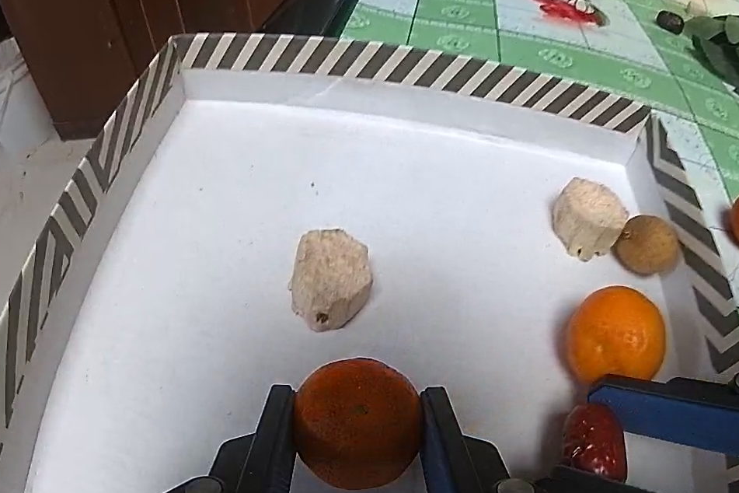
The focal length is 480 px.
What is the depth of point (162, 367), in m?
0.140
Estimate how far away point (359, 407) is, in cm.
10.5
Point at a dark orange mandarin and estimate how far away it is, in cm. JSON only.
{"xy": [357, 433], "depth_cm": 10.2}
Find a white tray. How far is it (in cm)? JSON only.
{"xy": [205, 215], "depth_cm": 17.3}
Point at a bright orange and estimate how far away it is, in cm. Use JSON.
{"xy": [615, 334], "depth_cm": 12.5}
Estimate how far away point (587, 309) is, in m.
0.135
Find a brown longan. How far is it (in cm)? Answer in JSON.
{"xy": [647, 244], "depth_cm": 15.7}
